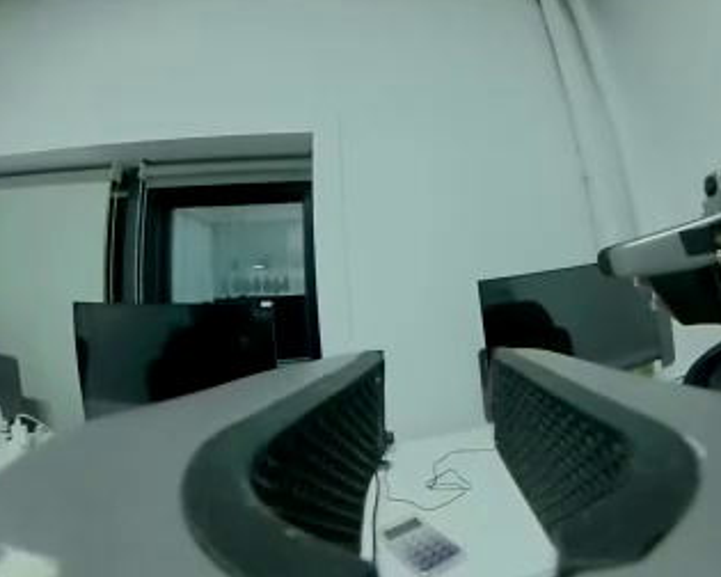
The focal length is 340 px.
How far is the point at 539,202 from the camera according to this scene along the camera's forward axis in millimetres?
1181

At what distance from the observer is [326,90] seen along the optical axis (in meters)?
1.151

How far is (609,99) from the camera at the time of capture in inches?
43.32

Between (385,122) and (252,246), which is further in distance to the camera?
(252,246)

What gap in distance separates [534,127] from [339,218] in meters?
0.881

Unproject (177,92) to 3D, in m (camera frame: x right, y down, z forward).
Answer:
(-0.723, -0.676, 1.136)

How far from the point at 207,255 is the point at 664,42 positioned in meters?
2.065

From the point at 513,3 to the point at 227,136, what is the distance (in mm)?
1465

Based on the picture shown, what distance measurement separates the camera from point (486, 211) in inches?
46.17

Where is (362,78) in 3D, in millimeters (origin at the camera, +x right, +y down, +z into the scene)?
(-21, -778, 1156)

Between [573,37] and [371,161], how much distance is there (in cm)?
121.6

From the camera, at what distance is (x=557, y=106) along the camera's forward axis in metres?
1.185

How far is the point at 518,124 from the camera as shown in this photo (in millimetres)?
1179

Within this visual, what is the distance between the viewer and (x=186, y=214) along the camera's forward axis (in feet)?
4.562

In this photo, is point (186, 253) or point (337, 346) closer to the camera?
point (337, 346)

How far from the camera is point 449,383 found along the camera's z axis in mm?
1163

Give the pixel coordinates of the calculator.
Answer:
(422,548)

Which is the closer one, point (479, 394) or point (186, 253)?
point (479, 394)
